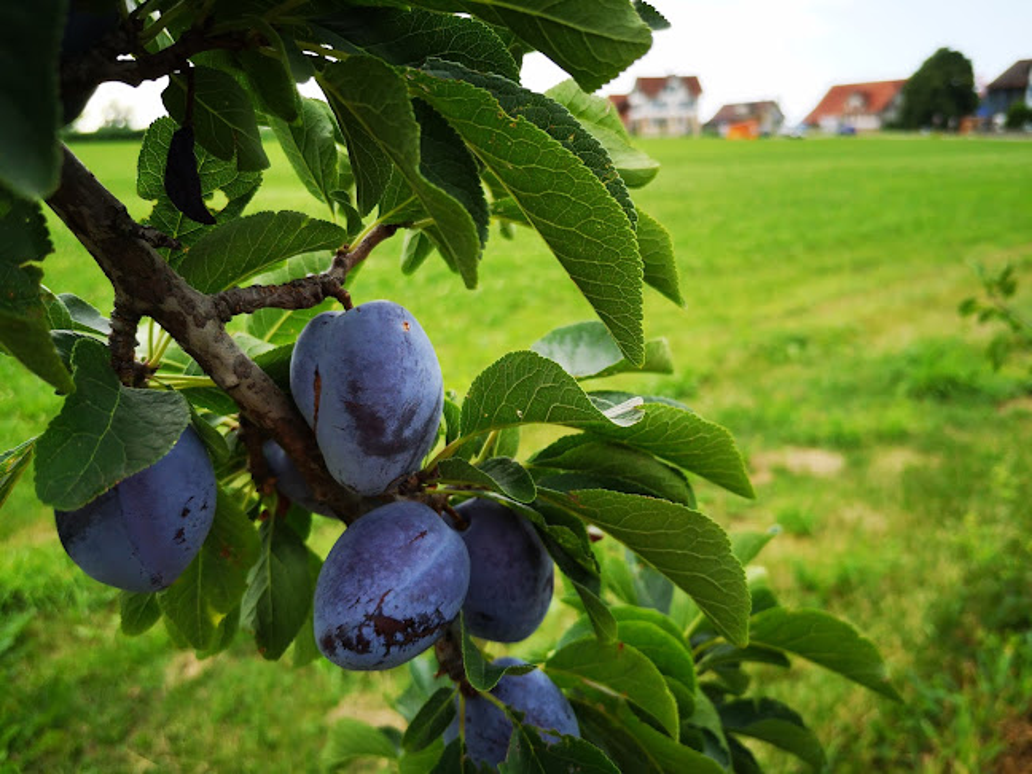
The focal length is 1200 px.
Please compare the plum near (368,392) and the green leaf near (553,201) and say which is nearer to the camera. Of the plum near (368,392) and the green leaf near (553,201), nearest the camera position is the green leaf.
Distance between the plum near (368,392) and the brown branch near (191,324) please The plum near (368,392) and the brown branch near (191,324) sit about 1.8 inches from each other.
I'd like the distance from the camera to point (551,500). The estimated depth of point (551,500) from the camera is 13.1 inches.
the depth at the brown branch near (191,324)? The z-distance from the camera to the brown branch near (191,324) is 11.4 inches.
